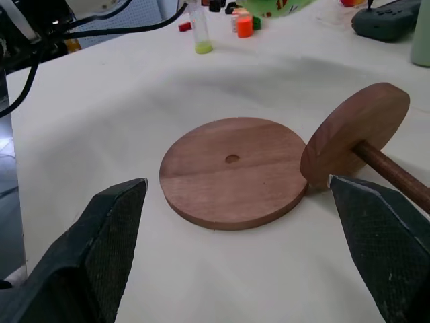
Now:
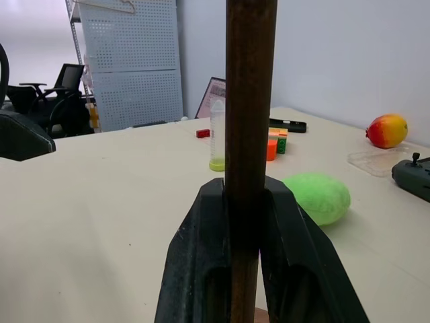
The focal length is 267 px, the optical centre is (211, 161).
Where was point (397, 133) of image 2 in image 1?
out of view
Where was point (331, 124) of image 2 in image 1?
out of view
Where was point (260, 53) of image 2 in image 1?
moved
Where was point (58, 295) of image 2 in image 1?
[108, 141]
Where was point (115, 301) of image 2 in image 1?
[147, 136]
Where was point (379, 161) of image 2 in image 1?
[344, 18]
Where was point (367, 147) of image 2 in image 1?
[338, 9]
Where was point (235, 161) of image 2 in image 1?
moved
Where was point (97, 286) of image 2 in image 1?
[133, 132]
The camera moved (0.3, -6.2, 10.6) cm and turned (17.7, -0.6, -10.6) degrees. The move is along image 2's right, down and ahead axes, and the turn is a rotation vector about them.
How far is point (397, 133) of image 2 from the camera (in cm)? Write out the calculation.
Same point in image 1: out of view, so can't triangulate
Depth ≈ 53.4 cm
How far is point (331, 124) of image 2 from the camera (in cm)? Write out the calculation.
Same point in image 1: out of view, so can't triangulate
Depth ≈ 72.3 cm
